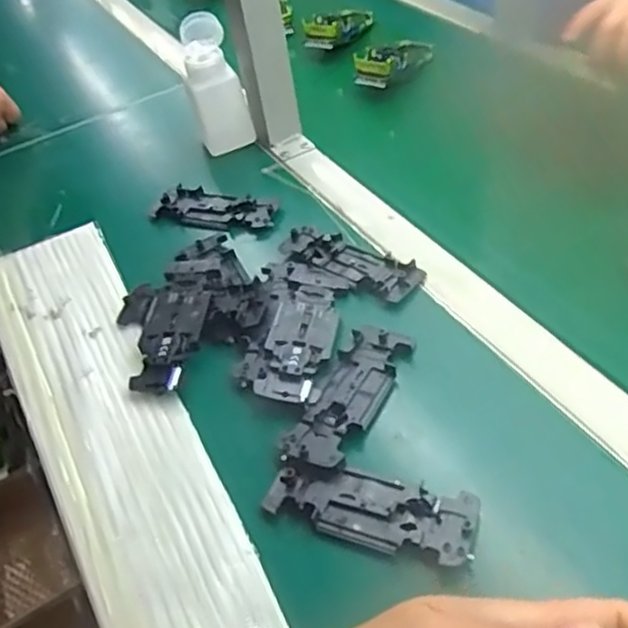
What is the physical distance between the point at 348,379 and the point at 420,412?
5.6cm

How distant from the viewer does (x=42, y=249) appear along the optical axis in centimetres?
65.5

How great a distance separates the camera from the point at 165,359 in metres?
0.515

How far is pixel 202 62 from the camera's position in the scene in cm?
67.1

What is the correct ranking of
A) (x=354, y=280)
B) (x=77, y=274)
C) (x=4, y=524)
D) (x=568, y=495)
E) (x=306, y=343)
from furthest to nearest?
(x=4, y=524) → (x=77, y=274) → (x=354, y=280) → (x=306, y=343) → (x=568, y=495)

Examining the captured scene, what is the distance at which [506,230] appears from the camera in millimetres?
817

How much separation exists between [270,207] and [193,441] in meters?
0.239

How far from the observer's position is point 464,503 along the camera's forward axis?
40.9cm

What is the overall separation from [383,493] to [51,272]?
37.5 centimetres

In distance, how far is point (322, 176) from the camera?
0.688 m

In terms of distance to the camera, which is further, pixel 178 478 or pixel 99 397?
pixel 99 397

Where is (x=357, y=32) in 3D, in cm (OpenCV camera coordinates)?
(5.7, -36.9, 88.0)

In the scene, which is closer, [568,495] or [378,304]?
[568,495]

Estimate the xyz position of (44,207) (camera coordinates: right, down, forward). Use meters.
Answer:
(-0.281, -0.113, 0.735)

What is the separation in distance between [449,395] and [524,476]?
0.240 ft

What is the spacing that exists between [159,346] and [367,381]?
15.8cm

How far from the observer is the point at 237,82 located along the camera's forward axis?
68.5cm

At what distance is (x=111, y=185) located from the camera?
71.5cm

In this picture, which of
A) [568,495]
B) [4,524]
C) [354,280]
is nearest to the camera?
[568,495]

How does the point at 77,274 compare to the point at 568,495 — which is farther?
the point at 77,274

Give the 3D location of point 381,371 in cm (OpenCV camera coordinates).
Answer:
(4.9, 4.0, 49.0)

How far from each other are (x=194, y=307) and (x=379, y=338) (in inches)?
5.75

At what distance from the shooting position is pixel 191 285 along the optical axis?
56.0 centimetres
